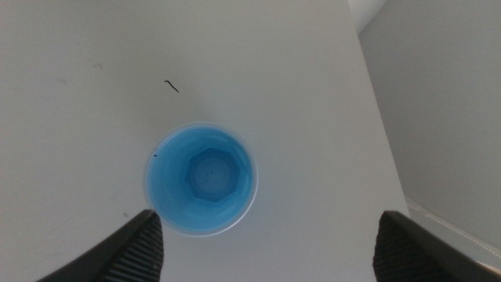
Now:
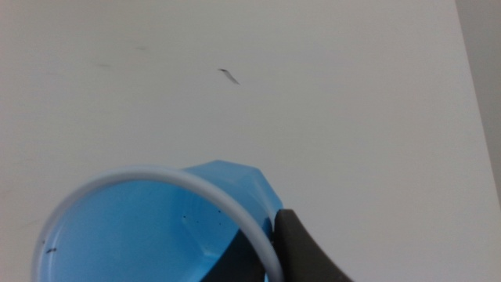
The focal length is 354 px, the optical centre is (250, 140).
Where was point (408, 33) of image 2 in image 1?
[313, 34]
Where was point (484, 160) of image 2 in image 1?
[383, 144]
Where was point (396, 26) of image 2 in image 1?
[302, 28]
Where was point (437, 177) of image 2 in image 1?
[344, 162]
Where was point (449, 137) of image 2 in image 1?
[353, 125]
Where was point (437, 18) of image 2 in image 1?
[337, 20]
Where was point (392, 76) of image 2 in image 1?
[301, 73]
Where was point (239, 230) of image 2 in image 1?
on the gripper
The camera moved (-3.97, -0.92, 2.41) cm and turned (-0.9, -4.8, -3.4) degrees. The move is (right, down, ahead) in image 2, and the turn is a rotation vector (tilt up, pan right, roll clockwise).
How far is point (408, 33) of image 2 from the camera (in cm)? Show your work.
In image 1: (313, 34)
Lens distortion: small
With the camera's turn undone = (313, 34) rotated by (0.9, 4.8, 3.4) degrees = (351, 31)
Parallax in x = 351 − 408 = -57 px
Pixels from centre = 351 − 250 = 101 px
Depth = (focal length × move right − pixels from centre × move ahead) ÷ parallax = (354 × (-3.97) − 101 × 2.41) ÷ (-57) = (-1405.38 − 243.41) ÷ (-57) = -1648.79 ÷ (-57) = 28.9 cm
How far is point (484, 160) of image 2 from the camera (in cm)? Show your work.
In image 1: (383, 144)
Lens distortion: small
With the camera's turn undone = (383, 144) rotated by (0.9, 4.8, 3.4) degrees = (418, 148)
Parallax in x = 418 − 484 = -66 px
Pixels from centre = 418 − 250 = 168 px
Depth = (focal length × move right − pixels from centre × move ahead) ÷ parallax = (354 × (-3.97) − 168 × 2.41) ÷ (-66) = (-1405.38 − 404.88) ÷ (-66) = -1810.26 ÷ (-66) = 27.4 cm
